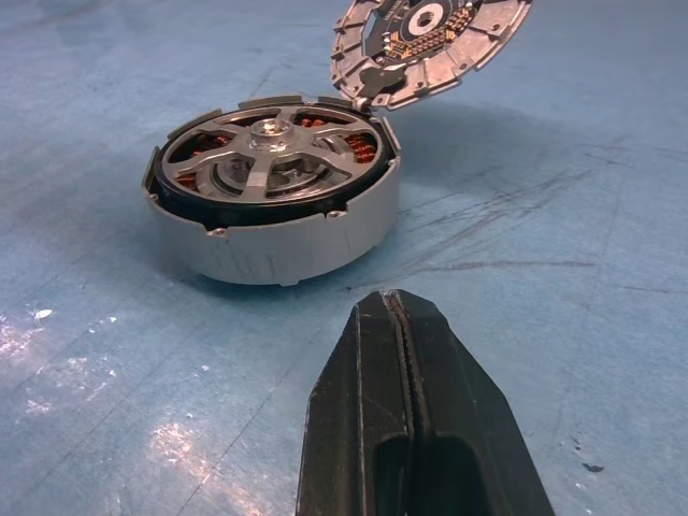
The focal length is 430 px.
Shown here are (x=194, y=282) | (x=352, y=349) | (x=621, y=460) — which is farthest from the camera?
(x=194, y=282)

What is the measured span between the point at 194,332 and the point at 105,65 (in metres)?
0.307

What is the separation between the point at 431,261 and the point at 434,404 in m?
0.103

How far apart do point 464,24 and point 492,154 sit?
63 millimetres

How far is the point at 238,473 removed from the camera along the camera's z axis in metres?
0.113

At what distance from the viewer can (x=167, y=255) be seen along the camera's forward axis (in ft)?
0.570

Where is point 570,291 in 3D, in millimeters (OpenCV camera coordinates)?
(82, 12, 147)

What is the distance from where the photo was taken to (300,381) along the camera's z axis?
0.130m

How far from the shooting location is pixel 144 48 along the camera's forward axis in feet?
1.206

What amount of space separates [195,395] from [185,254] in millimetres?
49

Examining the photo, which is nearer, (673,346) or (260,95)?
(673,346)

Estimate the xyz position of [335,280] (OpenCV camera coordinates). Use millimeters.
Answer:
(0, 8, 158)

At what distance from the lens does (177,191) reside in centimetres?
14.6

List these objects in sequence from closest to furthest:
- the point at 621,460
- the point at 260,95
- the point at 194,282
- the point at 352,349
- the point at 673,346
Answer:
the point at 352,349 < the point at 621,460 < the point at 673,346 < the point at 194,282 < the point at 260,95

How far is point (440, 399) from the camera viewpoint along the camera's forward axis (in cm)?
6.4

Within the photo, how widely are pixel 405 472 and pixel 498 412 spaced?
0.017 meters

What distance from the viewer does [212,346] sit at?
141mm

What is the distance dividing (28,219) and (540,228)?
230 mm

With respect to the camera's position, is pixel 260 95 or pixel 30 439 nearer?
pixel 30 439

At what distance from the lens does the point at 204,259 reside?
14.5cm

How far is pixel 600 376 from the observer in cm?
12.5

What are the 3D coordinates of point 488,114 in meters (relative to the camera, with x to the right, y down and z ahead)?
(0.087, -0.082, 0.240)

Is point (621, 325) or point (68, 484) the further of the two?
point (621, 325)
